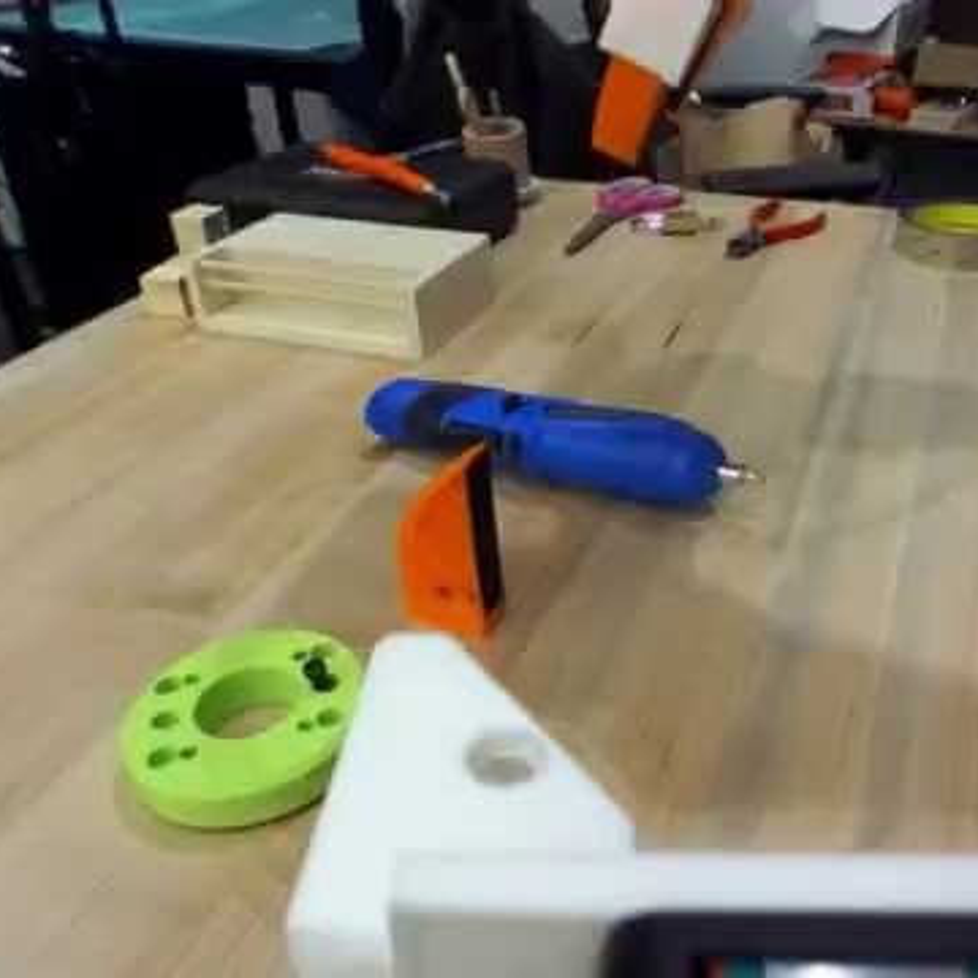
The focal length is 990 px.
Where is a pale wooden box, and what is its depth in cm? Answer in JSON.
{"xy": [354, 286], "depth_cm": 66.1}
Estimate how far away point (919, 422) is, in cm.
58.3
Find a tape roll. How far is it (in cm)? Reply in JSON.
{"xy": [965, 234], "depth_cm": 78.1}
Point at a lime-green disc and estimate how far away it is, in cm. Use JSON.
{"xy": [215, 778], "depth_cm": 33.9}
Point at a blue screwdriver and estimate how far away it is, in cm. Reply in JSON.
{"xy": [620, 452], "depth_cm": 49.0}
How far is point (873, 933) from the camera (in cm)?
9.7
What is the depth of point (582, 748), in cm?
37.5
